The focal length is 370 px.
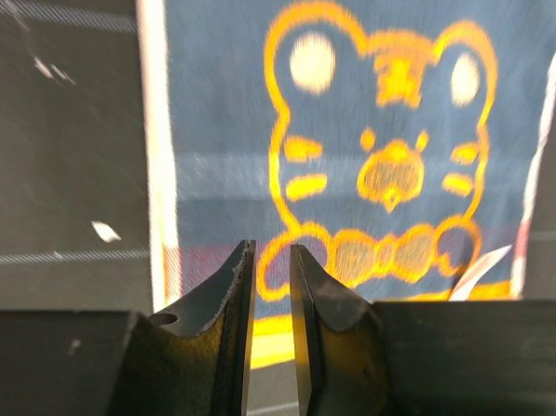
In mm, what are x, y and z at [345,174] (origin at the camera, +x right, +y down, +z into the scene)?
(38, -19, 205)

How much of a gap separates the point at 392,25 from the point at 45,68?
0.173 metres

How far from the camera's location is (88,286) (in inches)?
7.15

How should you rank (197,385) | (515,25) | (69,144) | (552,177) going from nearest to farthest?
(197,385) < (69,144) < (515,25) < (552,177)

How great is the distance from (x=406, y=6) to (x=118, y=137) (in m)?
0.167

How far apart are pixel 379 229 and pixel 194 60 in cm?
13.8

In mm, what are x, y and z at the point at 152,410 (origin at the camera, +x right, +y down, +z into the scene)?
(-13, 21, 37)

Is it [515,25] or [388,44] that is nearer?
[388,44]

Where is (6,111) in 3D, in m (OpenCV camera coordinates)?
(-0.116, -0.041, 0.155)

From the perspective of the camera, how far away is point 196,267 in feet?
0.626

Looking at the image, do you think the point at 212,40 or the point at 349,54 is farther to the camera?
the point at 349,54

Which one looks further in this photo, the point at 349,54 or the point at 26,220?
the point at 349,54

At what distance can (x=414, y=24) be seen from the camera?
0.663 ft

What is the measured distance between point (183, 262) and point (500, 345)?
0.561 feet

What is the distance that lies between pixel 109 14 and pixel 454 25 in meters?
0.185

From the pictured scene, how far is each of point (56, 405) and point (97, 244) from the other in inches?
6.54

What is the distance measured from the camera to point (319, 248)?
0.209m

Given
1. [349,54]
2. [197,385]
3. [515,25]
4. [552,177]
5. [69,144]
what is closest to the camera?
[197,385]

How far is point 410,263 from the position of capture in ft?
0.762

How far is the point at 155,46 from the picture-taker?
6.43 inches

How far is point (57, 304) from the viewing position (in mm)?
178

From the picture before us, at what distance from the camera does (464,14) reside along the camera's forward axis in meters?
0.211

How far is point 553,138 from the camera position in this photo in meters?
0.269
